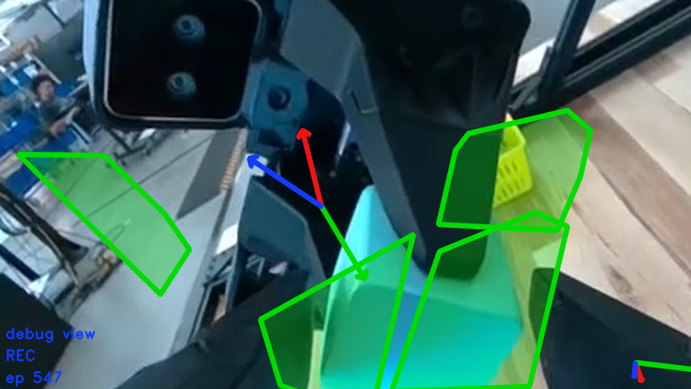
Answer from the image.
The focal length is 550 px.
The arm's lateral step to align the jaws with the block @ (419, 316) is 0.3 cm left.
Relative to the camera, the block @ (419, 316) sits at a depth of 9.2 cm.
